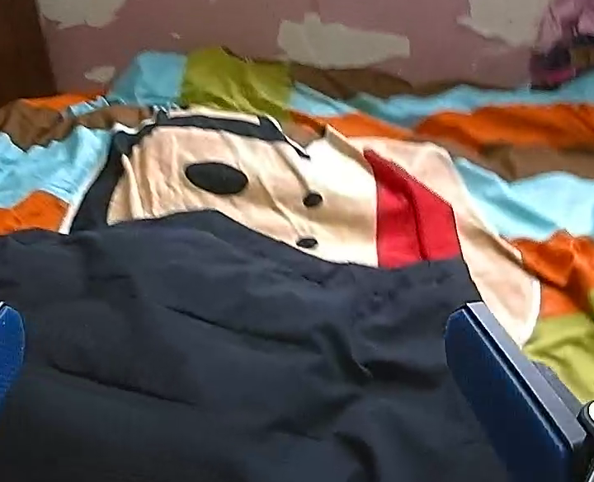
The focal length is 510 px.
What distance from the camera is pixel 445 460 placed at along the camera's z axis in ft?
0.80

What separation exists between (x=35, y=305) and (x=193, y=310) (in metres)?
0.11

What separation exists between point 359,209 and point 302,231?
84mm

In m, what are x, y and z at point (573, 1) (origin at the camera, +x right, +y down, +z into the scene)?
(0.781, -0.607, 1.113)

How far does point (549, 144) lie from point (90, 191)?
83.6 centimetres

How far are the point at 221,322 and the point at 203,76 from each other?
3.381 ft

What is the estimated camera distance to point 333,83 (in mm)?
1208

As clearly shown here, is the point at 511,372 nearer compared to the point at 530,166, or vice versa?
the point at 511,372

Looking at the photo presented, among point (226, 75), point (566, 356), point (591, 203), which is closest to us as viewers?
point (566, 356)

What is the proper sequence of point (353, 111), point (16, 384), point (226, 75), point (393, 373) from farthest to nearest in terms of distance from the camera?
1. point (226, 75)
2. point (353, 111)
3. point (393, 373)
4. point (16, 384)

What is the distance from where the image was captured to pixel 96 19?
1.49 meters

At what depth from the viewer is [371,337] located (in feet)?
1.10

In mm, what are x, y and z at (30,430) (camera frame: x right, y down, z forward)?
(-133, 105, 224)

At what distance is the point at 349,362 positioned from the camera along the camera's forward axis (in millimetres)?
308

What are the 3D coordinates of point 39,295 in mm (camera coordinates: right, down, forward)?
(-176, 43, 316)

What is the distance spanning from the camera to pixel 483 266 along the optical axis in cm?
54.2

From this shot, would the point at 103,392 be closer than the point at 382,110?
Yes

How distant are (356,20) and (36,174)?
38.12 inches

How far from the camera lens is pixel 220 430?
0.24m

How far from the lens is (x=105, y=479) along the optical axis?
21.2cm

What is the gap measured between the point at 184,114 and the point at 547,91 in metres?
0.85

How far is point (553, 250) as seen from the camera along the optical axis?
0.51 meters

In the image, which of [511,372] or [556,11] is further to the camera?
[556,11]
